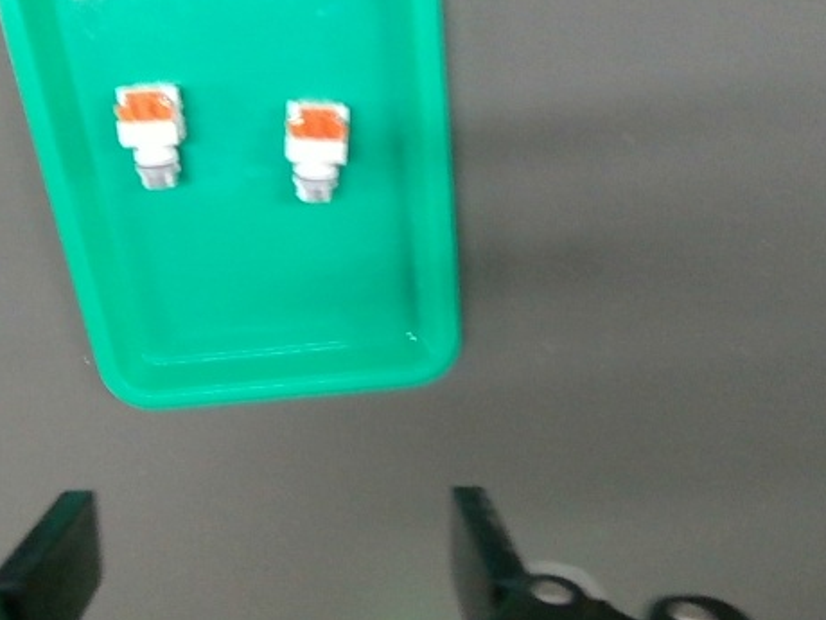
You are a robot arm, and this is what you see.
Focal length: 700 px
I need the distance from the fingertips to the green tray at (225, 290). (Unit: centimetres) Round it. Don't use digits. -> thirty-six centimetres
